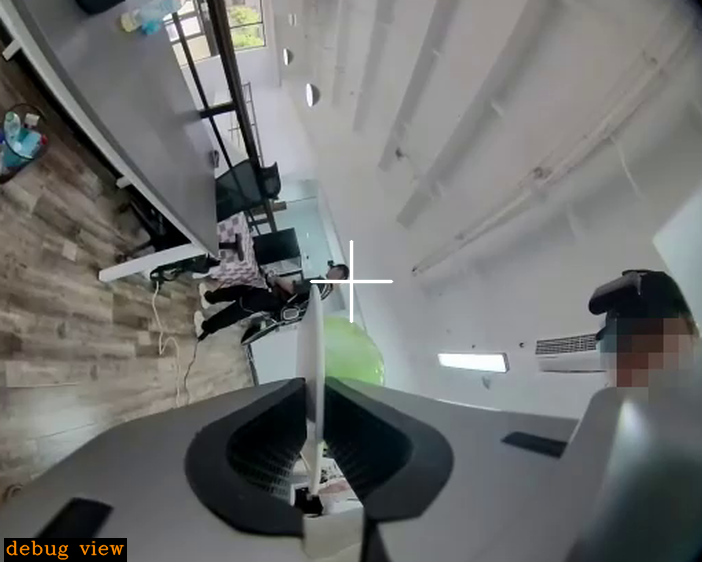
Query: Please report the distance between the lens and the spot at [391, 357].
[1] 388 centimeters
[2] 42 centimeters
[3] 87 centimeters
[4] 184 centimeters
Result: 1
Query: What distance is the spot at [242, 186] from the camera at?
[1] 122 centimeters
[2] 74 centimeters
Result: 1
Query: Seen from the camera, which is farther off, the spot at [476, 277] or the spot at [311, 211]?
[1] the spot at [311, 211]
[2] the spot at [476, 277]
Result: 1
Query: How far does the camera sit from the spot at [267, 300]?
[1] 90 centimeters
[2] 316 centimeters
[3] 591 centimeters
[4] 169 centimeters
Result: 4
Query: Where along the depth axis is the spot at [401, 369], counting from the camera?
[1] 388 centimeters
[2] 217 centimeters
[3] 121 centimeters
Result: 1
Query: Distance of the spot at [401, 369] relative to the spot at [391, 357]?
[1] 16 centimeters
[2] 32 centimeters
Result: 2
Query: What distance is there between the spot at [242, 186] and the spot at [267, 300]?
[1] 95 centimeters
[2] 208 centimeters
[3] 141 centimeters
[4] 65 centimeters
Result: 1
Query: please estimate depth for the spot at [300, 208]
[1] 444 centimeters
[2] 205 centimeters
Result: 1
